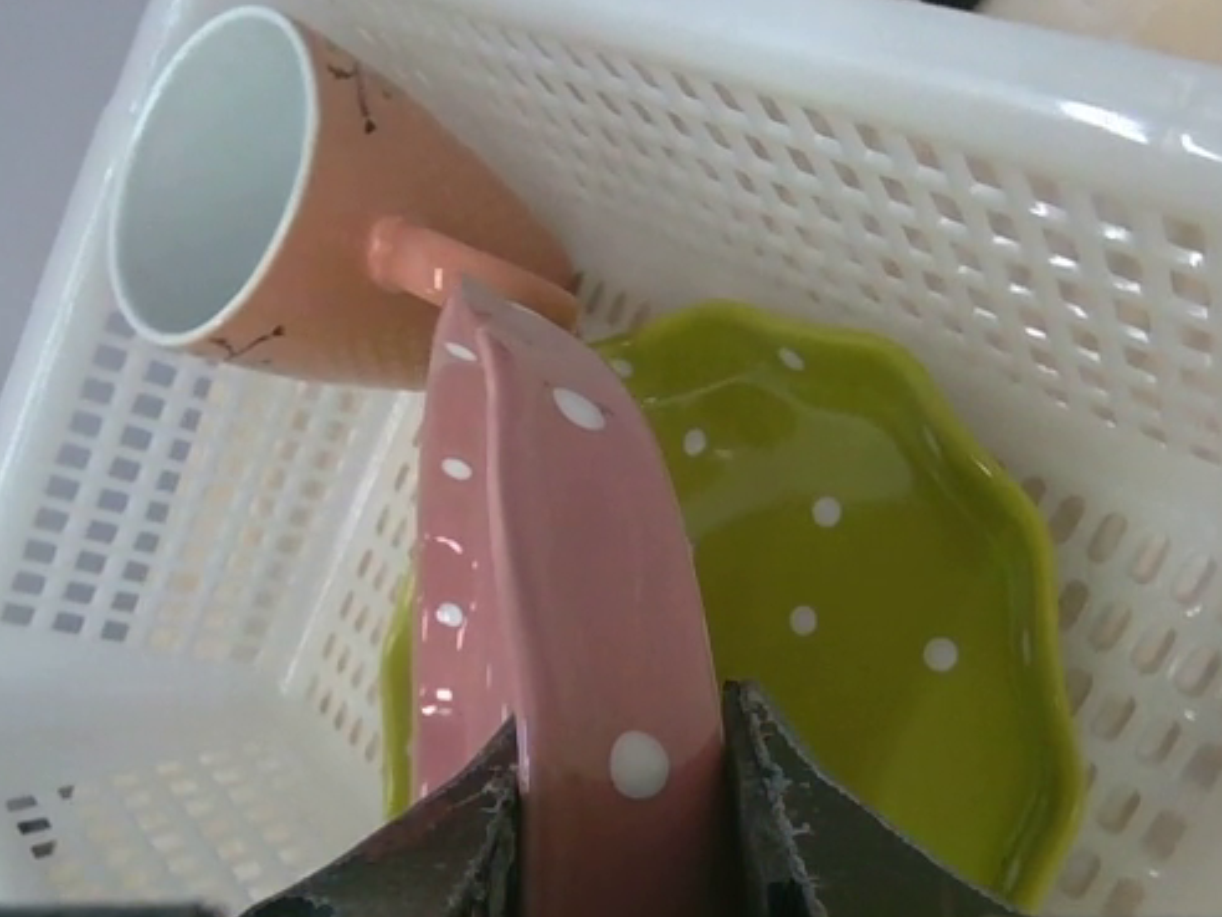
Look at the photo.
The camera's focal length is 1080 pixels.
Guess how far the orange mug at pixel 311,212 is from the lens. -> Roughly 22.7 centimeters from the viewpoint.
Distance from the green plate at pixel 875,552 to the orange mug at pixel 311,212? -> Around 14.2 centimeters, point to point.
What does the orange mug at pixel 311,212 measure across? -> 7.0 centimeters wide.
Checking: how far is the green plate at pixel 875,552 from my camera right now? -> Roughly 24.0 centimeters from the viewpoint.
